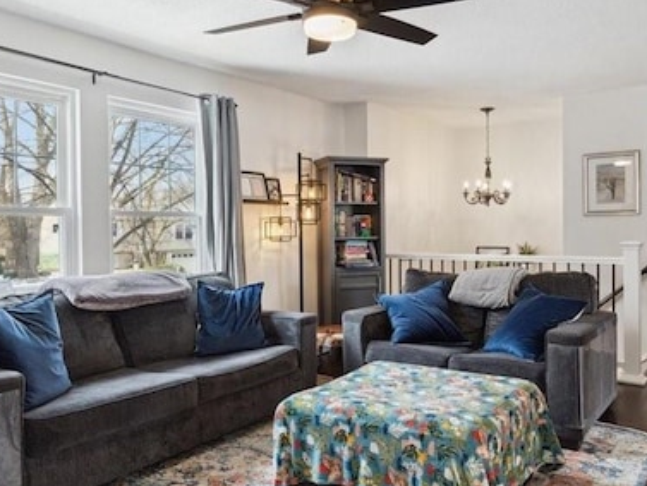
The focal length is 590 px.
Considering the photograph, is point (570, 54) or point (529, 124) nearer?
point (570, 54)

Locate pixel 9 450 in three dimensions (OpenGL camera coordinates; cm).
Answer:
(-125, -82, -238)

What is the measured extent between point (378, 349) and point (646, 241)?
304 centimetres

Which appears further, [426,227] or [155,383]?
[426,227]

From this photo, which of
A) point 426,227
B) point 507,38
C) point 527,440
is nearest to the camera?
point 527,440

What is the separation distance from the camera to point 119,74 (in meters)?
4.12

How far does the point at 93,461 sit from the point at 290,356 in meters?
1.42

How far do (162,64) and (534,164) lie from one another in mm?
4766

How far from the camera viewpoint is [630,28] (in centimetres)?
377

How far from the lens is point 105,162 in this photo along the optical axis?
159 inches

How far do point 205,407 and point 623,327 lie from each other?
3329 millimetres

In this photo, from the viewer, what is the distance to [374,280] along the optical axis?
5652 millimetres

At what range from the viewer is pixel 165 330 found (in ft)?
12.1

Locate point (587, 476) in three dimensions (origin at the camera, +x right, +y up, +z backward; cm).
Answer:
(127, -112, -284)

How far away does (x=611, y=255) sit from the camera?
220 inches

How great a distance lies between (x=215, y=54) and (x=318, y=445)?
2982 mm

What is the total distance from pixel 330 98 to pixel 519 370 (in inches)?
135

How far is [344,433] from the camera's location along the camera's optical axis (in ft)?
7.90

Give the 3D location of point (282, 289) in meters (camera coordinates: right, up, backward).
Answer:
(-0.37, -0.42, -5.44)

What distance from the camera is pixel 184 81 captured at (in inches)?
179

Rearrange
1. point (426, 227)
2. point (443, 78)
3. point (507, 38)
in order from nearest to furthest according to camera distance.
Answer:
point (507, 38) → point (443, 78) → point (426, 227)

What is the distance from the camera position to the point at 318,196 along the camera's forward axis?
5.59 metres

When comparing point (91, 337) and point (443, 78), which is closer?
point (91, 337)
